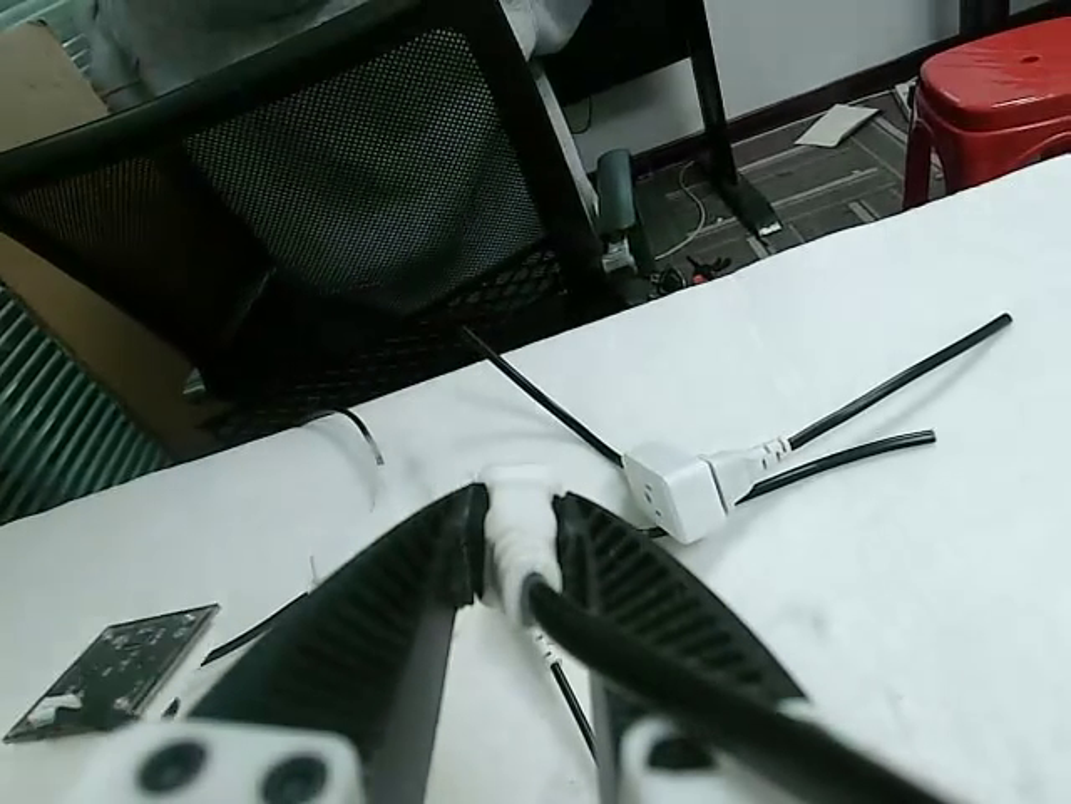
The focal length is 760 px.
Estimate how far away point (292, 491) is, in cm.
42.9
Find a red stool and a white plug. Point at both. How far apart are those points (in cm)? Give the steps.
Red stool: at (1004, 86), depth ≈ 98.2 cm
White plug: at (511, 533), depth ≈ 11.9 cm
Offset across the image ≈ 74.7 cm
Depth offset = 98.2 − 11.9 = 86.3 cm
Distance = √(offset across the image² + depth offset²) = √(74.7² + 86.3²) = 114.1 cm
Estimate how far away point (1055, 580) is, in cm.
25.1
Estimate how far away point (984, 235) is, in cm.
38.3
